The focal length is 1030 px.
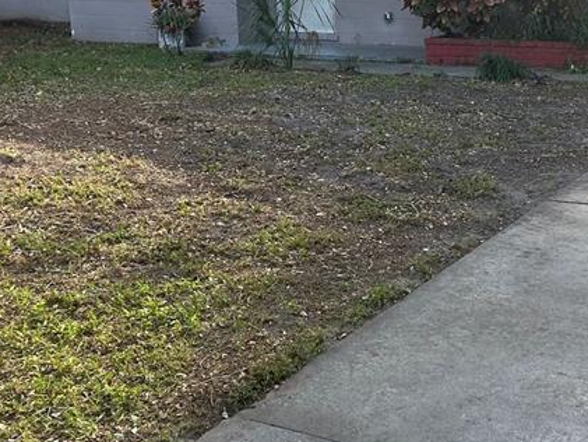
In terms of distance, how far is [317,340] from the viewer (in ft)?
13.0

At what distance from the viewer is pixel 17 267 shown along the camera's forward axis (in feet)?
16.0

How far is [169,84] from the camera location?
10.6 meters

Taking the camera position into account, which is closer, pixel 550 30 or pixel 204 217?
pixel 204 217

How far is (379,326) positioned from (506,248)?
1156 millimetres

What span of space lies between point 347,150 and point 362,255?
7.56 feet

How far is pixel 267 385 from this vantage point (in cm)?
365

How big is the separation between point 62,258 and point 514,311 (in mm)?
2160

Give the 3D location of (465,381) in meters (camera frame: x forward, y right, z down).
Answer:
(3.57, 0.60, 0.56)

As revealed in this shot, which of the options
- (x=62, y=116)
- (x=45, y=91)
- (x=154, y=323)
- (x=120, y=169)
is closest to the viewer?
(x=154, y=323)

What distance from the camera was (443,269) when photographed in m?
4.76

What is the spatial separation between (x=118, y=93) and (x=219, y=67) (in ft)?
7.39

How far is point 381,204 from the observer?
5.78 metres

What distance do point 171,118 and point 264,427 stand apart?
5378 mm

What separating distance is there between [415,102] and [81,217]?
4306mm

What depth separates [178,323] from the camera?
414 centimetres

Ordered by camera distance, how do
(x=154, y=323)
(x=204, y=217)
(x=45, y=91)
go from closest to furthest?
(x=154, y=323)
(x=204, y=217)
(x=45, y=91)

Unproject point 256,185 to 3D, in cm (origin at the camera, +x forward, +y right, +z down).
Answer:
(627, -22, -22)

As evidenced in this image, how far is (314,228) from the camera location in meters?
5.37

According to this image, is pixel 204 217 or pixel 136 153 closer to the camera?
pixel 204 217

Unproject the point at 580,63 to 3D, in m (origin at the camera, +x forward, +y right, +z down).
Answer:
(11.02, 3.16, -1.74)

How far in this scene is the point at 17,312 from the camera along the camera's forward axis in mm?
4305

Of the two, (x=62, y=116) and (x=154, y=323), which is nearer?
(x=154, y=323)
